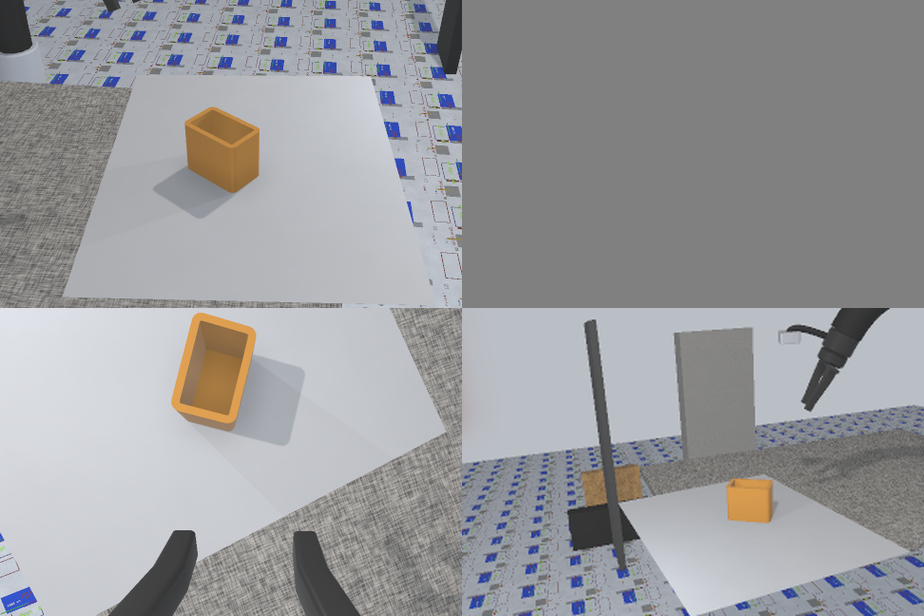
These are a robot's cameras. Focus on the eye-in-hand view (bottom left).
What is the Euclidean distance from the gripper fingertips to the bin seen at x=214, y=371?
Approximately 28.6 centimetres
